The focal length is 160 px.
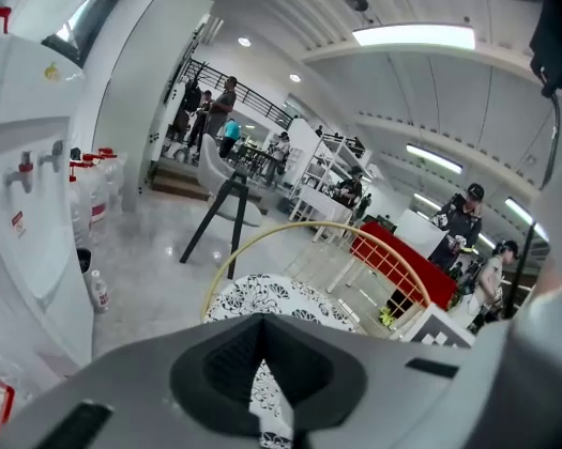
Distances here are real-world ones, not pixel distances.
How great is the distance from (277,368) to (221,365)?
0.042 meters

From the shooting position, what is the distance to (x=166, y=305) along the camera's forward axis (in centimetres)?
61.6

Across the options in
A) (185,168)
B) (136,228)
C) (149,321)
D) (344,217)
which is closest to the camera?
(149,321)

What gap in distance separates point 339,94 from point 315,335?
161.62 inches

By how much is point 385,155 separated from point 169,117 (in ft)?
17.081

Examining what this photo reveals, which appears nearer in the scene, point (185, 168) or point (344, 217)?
point (185, 168)

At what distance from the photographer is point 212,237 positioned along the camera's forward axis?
1.346 m

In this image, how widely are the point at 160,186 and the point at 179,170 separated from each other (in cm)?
49.0

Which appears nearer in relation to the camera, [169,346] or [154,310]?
[169,346]

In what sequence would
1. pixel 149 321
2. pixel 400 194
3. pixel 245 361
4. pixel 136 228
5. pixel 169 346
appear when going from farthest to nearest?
pixel 400 194, pixel 136 228, pixel 149 321, pixel 245 361, pixel 169 346

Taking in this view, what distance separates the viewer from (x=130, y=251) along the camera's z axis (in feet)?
2.409

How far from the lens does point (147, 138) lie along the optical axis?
2.890 feet

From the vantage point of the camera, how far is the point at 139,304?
53.6 cm

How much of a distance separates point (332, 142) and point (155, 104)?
3233 mm

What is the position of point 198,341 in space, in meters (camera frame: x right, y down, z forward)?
(-0.037, 0.054, 0.057)

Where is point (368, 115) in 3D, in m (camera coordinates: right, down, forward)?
(2.009, -2.449, 3.112)

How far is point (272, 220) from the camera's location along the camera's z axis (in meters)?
2.678

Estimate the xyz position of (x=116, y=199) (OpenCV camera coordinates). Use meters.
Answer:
(-1.165, -0.205, 0.814)

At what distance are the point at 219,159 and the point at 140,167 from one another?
0.645m

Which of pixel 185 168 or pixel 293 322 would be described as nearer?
pixel 293 322

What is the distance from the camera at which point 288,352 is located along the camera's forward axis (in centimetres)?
7.4

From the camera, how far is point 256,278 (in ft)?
1.350

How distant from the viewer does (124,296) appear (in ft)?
1.684
